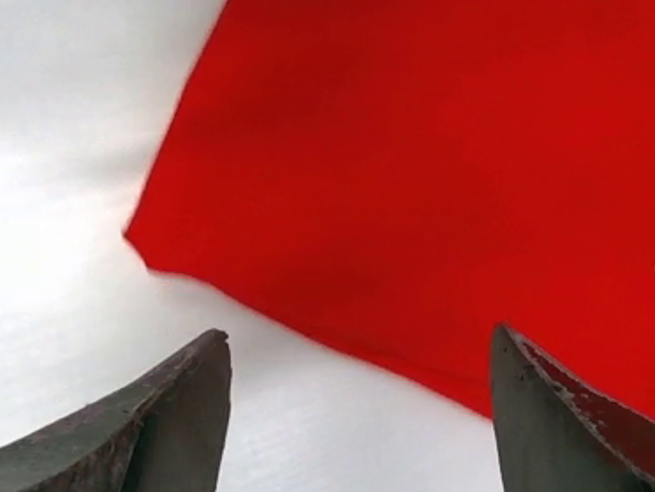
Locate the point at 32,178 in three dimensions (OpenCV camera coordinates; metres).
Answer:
(-0.098, -0.022, 0.236)

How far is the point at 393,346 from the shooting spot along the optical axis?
25.0 centimetres

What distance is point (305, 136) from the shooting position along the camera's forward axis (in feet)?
0.801

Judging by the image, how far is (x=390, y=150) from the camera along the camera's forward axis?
248 millimetres

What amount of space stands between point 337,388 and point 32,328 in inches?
4.18

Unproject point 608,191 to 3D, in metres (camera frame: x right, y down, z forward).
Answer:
(0.110, -0.021, 0.263)

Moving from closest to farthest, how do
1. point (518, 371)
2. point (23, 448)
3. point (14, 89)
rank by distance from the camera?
point (23, 448) < point (518, 371) < point (14, 89)

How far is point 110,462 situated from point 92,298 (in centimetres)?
16.6

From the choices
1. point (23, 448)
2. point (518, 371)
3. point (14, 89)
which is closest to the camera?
point (23, 448)

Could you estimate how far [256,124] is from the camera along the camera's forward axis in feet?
0.795

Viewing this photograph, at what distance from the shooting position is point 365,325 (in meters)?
0.248

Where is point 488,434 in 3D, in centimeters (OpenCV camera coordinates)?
(6.3, 7.4, 26.5)

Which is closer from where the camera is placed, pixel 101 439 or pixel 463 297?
pixel 101 439

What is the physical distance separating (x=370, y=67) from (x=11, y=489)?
204mm

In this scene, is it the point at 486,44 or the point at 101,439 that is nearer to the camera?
the point at 101,439

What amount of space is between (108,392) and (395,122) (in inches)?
5.39

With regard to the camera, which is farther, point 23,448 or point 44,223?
point 44,223

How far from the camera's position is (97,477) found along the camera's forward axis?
3.05 inches

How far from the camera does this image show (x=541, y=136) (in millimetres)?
259

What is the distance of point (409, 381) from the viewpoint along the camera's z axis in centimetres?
26.0

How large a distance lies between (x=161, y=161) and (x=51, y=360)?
76 millimetres

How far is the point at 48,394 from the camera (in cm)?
23.6

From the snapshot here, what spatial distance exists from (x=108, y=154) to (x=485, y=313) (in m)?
0.145
